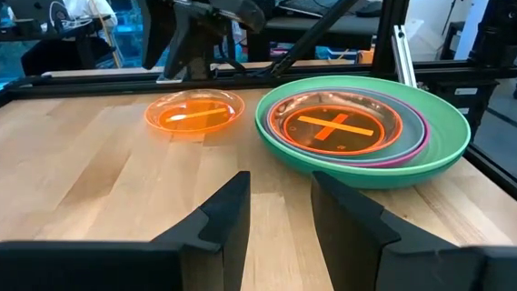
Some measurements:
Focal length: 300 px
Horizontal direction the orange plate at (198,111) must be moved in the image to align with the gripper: right.
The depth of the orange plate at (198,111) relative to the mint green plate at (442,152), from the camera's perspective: farther.
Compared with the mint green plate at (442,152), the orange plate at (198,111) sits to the left in the photo.
